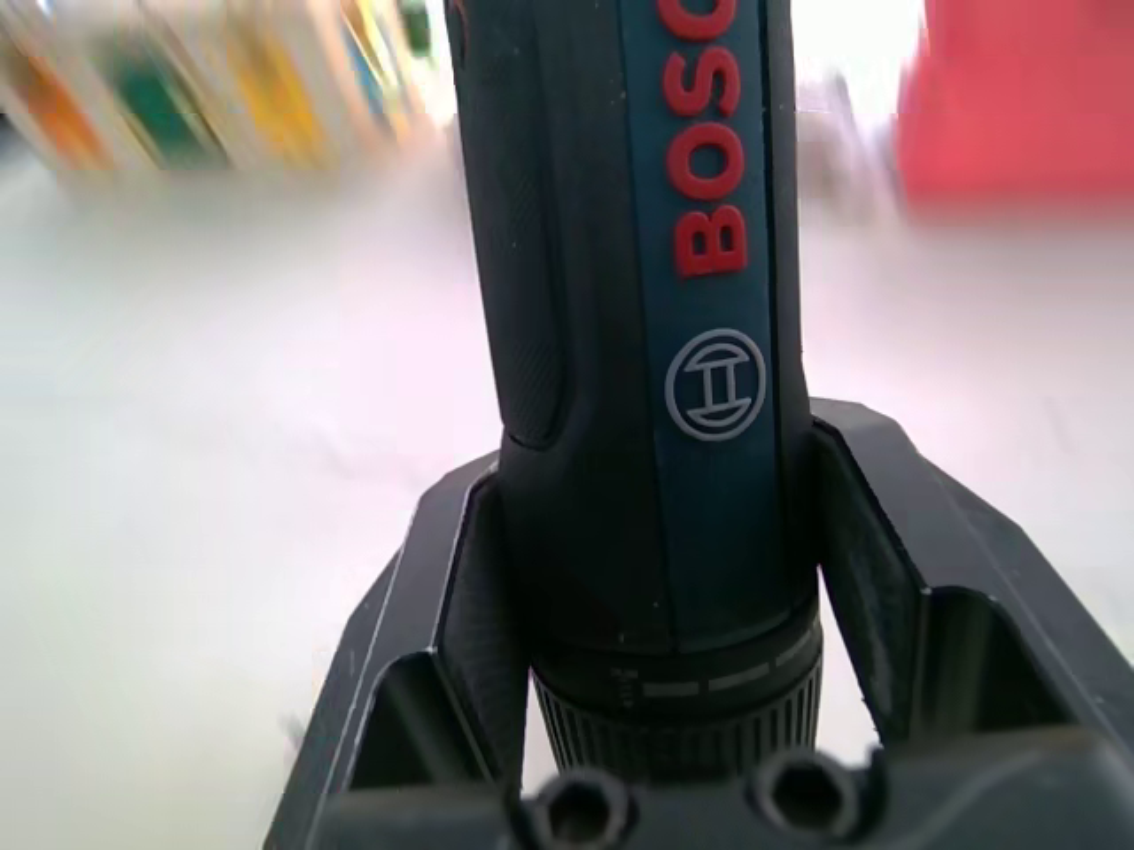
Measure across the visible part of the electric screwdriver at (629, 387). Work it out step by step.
Real span ~ 3.3 cm
Opposite edges: (497, 394), (804, 379)
Apparent span = sqrt((804 - 497)**2 + (394 - 379)**2) = 307 px
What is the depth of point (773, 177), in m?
0.066
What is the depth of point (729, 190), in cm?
6.4
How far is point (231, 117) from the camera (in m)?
0.445
